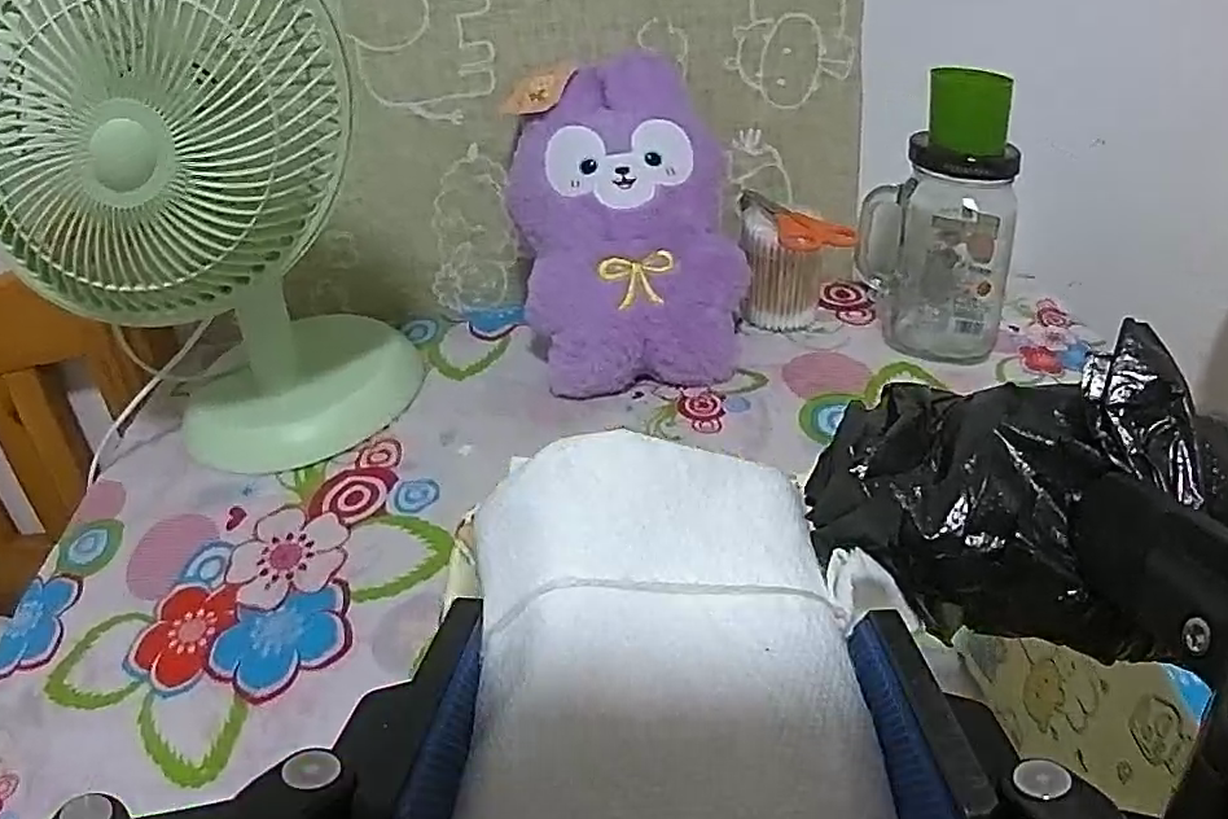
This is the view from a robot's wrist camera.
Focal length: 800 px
Prompt: With y pointing up, when moving the mouse from the purple plush to the green fan, is the vertical offset negative or positive?
Response: positive

Prompt: If the two objects were actually the same size, which would look smaller in the image, the green fan or the purple plush?
Response: the purple plush

Prompt: If a robot used the purple plush's position as its estimate of where the green fan is, which way would that estimate be off in the image, left or right?
Response: right

Prompt: Would swinging the camera right bring the green fan closer to the middle of the image?
Response: no

Prompt: If a depth map placed the purple plush at the distance where the green fan really is, would the mapped distance for the purple plush be too low or too high?
Response: too low

Prompt: If the picture were mirrored top-to-bottom, would the purple plush then sit nearer the top edge than the green fan?
Response: yes

